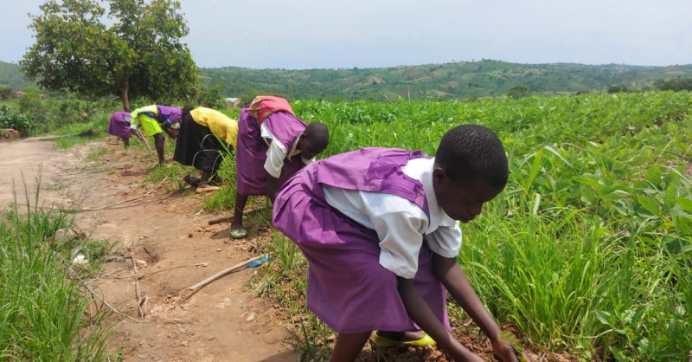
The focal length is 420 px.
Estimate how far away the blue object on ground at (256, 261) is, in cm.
301.8
